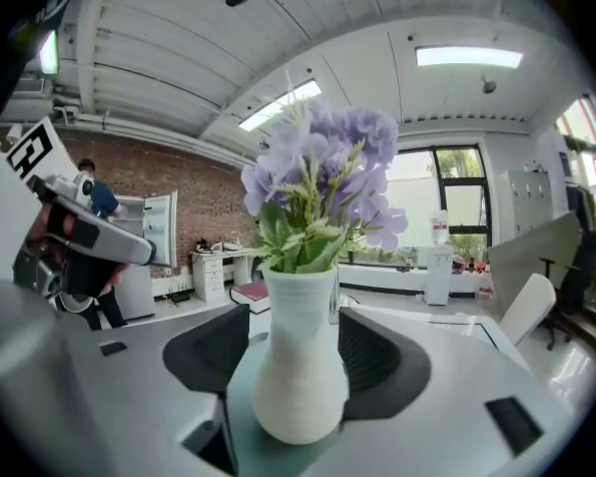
Could you estimate how far pixel (x=407, y=136) is from the camera?
[A] 7.27 m [B] 4.71 m [C] 3.05 m [D] 1.98 m
Answer:
[D]
Find the real distance, not the image one, between pixel (x=170, y=153) and pixel (x=247, y=263).
[A] 1.27 m [B] 2.38 m
Answer:
[B]
Given 1 m, is pixel (x=200, y=269) nearer the camera than that?
[A] No [B] Yes
Answer:
[A]
Let me know the depth of pixel (x=398, y=298).
[A] 2.05 m [B] 4.40 m
Answer:
[A]
Pixel (x=261, y=98) or pixel (x=170, y=153), which one's closer?
[A] pixel (x=170, y=153) [B] pixel (x=261, y=98)
Answer:
[B]
Pixel (x=247, y=263): less than 1 m from camera?
[A] No [B] Yes
Answer:
[A]
how about pixel (x=212, y=184), is it farther than 4 m from the camera
[A] Yes [B] No
Answer:
[B]
Could you tell me how far apart pixel (x=212, y=184) and pixel (x=200, y=269) really are?
[A] 1.61 m [B] 7.62 m [C] 16.56 m [D] 3.50 m
Answer:
[A]
